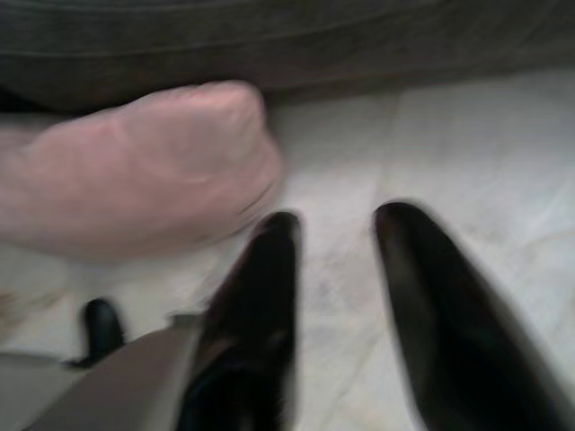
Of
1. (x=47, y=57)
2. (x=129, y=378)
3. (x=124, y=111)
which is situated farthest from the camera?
(x=124, y=111)

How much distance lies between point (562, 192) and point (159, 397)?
76.9cm

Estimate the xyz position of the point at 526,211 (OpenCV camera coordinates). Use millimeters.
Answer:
(421, 8, 633)

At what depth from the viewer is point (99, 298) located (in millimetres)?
646

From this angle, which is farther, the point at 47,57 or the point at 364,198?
the point at 364,198

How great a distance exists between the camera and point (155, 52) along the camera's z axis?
1.022 ft

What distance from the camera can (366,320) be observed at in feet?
2.038

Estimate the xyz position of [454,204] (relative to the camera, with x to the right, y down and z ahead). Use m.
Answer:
(0.295, -0.005, 0.637)

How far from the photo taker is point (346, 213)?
64.1cm

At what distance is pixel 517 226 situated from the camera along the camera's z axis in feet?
2.066

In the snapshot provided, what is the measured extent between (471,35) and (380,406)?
56.8cm

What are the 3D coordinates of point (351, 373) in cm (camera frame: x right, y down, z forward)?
(11.1, 28.4, 61.5)

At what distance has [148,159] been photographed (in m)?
0.362

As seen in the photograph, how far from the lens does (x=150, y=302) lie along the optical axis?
64.1 centimetres

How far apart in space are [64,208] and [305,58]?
29.5cm

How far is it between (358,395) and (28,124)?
2.011ft

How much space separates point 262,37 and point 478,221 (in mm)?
508

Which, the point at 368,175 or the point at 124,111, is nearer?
the point at 124,111

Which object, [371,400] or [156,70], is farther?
[371,400]

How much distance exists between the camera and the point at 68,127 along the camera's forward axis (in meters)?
0.366

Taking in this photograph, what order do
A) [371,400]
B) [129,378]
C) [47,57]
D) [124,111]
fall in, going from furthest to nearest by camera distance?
1. [371,400]
2. [124,111]
3. [47,57]
4. [129,378]

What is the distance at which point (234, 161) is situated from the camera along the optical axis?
0.407 m

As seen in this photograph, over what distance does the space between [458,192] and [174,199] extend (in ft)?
1.610
